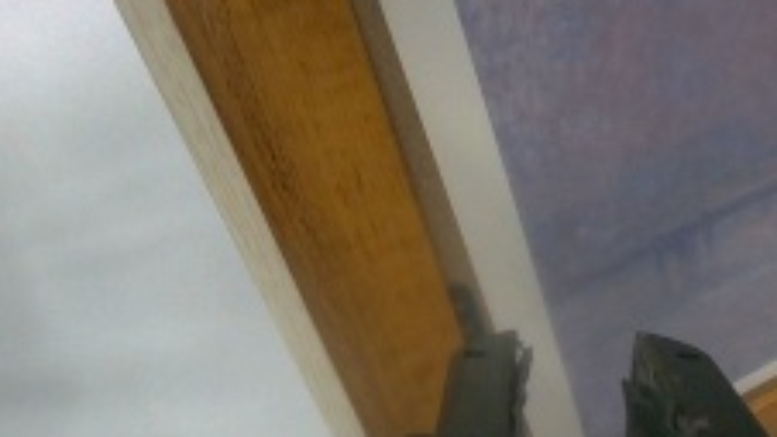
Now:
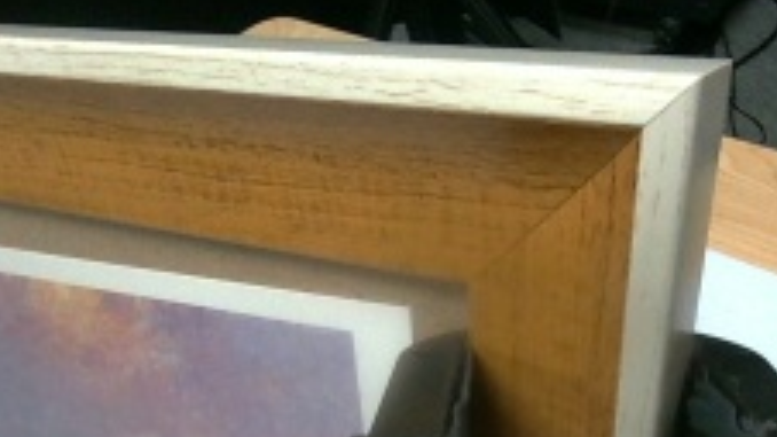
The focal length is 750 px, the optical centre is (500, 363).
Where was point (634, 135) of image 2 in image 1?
out of view
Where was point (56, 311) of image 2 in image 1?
out of view
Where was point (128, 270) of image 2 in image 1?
out of view
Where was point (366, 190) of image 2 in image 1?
out of view
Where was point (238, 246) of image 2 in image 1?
out of view
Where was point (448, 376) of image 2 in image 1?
on the gripper
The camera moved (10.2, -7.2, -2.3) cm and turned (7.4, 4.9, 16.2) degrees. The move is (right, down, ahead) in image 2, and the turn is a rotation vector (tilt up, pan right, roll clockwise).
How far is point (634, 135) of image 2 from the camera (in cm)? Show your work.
In image 1: out of view, so can't triangulate
Depth by eye ≈ 7.2 cm
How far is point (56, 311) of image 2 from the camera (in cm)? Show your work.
In image 1: out of view, so can't triangulate
Depth by eye ≈ 14.0 cm
